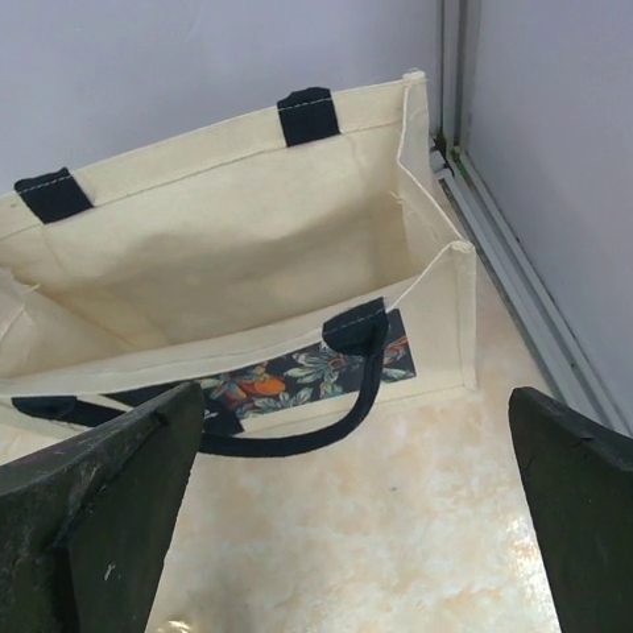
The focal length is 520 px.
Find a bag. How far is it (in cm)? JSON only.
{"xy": [268, 256], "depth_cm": 43.7}
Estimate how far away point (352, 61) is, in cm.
51.8
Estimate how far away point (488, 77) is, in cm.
52.0
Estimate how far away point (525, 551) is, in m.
0.44
